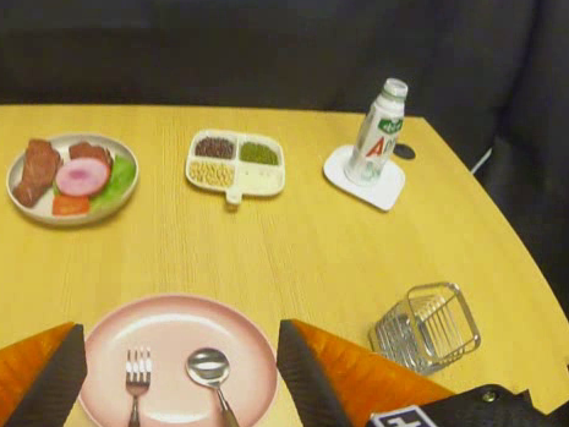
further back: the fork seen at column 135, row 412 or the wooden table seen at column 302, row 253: The wooden table
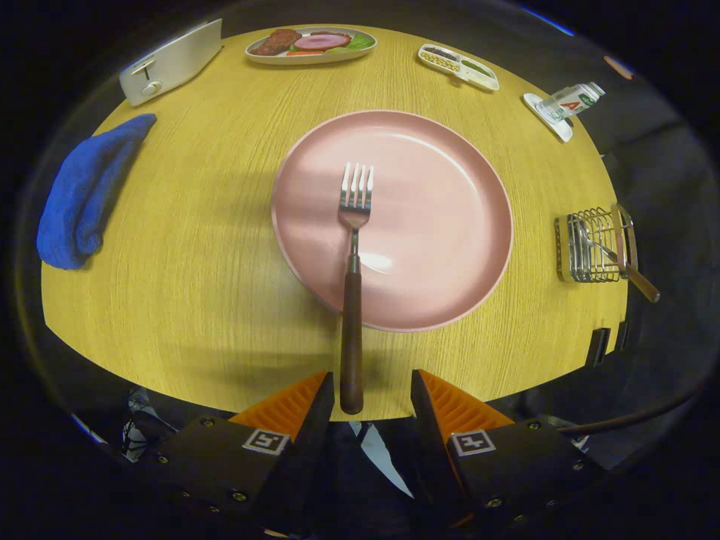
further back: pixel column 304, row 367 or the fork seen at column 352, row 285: Pixel column 304, row 367
